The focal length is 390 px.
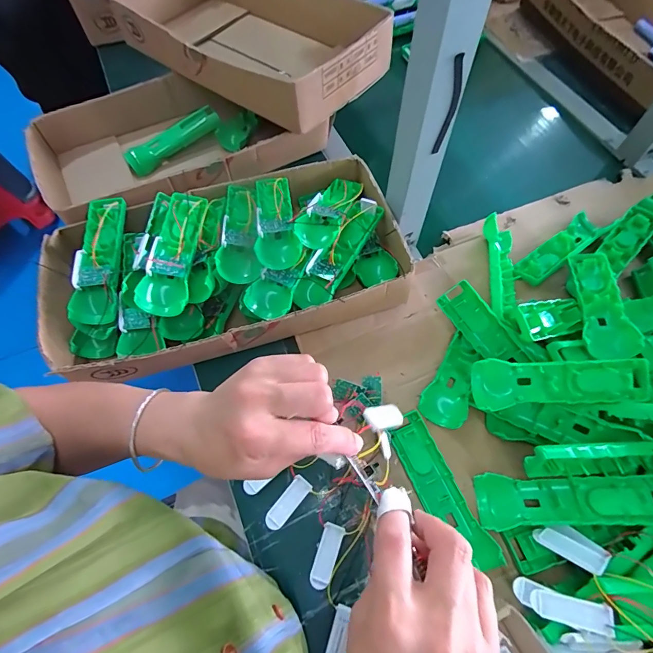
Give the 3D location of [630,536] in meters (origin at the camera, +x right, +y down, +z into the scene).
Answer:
(0.280, 0.193, 0.357)

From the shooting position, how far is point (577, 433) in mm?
400

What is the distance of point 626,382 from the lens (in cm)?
37.7

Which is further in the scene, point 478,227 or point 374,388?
point 478,227

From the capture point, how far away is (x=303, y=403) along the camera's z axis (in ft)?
0.71

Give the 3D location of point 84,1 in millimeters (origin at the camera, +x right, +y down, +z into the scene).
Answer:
(-465, -623, 740)

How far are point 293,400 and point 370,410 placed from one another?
0.17 metres

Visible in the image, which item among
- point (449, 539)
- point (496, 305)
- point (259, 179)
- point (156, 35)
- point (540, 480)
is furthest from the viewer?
point (156, 35)

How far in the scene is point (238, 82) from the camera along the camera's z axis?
21.20 inches

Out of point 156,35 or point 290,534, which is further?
point 156,35

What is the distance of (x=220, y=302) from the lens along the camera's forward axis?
48.4 centimetres

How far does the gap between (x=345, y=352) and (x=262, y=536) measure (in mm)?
224

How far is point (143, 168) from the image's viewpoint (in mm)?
636

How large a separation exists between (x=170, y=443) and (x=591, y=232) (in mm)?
599

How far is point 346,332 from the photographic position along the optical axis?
496 millimetres

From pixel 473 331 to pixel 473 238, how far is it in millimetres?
182

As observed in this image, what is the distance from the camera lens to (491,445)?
0.43 m

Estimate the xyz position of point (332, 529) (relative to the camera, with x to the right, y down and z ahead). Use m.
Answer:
(0.006, 0.210, 0.400)

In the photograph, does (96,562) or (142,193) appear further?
(142,193)

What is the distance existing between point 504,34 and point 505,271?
0.65m

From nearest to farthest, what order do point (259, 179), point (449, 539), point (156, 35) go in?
point (449, 539), point (259, 179), point (156, 35)

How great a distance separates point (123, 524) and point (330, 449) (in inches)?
5.38

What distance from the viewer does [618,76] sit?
0.69 m
